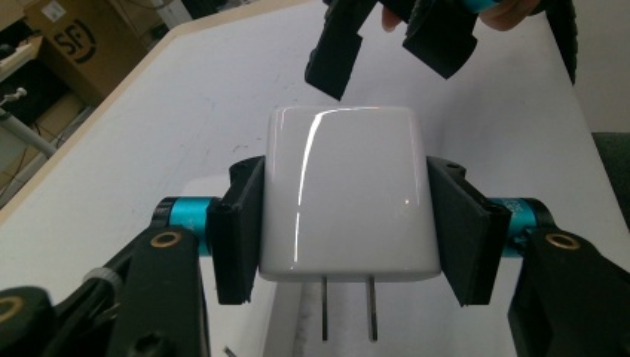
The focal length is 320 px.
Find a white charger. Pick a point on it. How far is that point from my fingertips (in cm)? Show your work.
Where the fingertips would meet: at (342, 199), depth ≈ 11.4 cm
White charger: at (348, 229), depth ≈ 7.7 cm
Forward = object depth - fingertip depth = 7.7 - 11.4 = -3.7 cm
Right of the fingertips ≈ -0.2 cm
Down from the fingertips ≈ 0.5 cm
Distance = sqrt(forward^2 + right^2 + down^2) = sqrt((-3.7)^2 + (-0.2)^2 + 0.5^2) = 3.7 cm
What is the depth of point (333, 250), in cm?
7.6
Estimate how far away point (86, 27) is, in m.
2.035
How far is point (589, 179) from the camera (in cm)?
16.4
